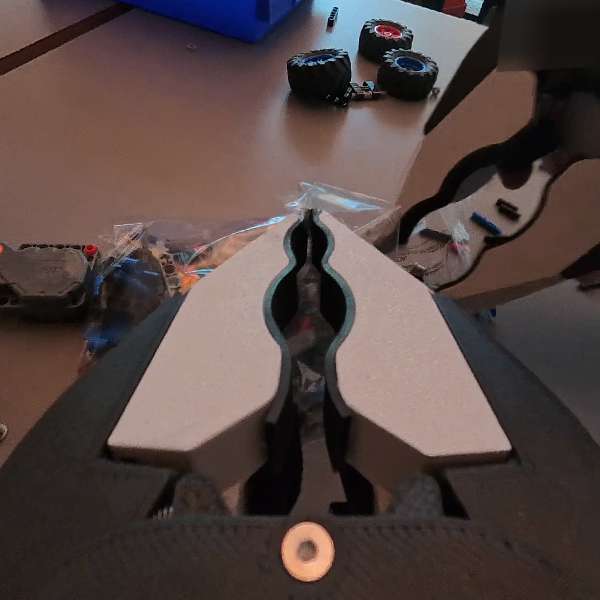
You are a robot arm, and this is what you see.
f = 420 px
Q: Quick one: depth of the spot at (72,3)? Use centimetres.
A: I'd estimate 41.1 cm.
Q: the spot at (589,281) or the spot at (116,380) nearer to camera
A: The spot at (116,380) sits closer.
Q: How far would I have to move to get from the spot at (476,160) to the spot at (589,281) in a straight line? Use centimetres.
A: About 17.5 cm apart.
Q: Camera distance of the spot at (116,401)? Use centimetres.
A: It's roughly 7.4 cm from the lens.
